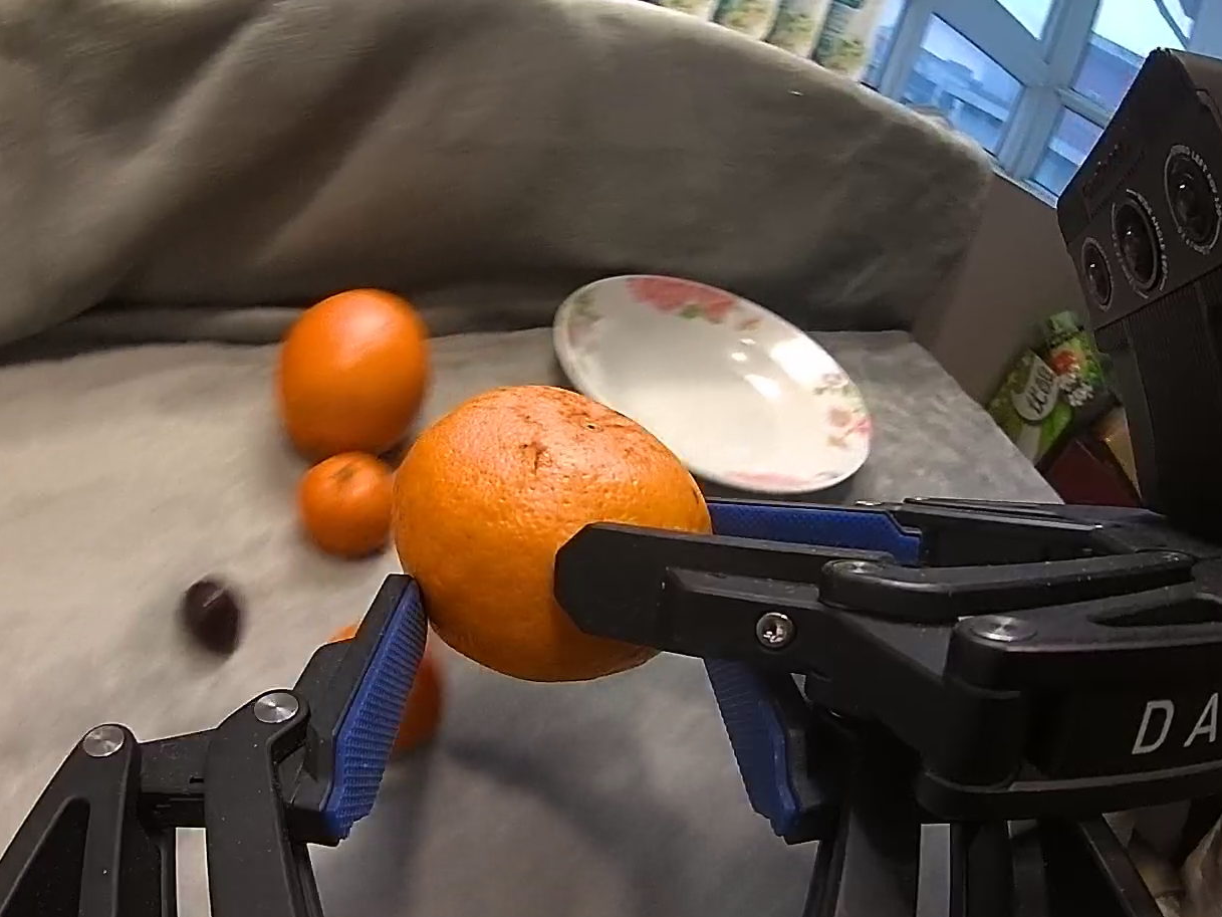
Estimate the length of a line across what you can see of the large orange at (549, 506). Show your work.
Real size: about 5.8 cm
Opposite edges: (479, 662), (597, 403)
Size in pixels = sqrt((597 - 479)^2 + (662 - 403)^2) = 285 px
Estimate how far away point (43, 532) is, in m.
0.172
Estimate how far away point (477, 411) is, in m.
0.126
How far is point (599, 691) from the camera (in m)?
0.195
